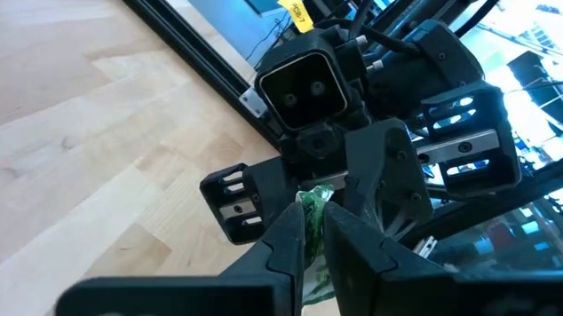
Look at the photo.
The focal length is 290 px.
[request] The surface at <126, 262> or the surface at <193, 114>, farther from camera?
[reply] The surface at <193, 114>.
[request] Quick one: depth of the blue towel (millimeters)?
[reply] There isn't a blue towel in this view.
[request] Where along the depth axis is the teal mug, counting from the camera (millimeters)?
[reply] No teal mug in view, so I can't say.
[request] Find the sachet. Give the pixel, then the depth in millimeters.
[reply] <313, 204>, 109 mm
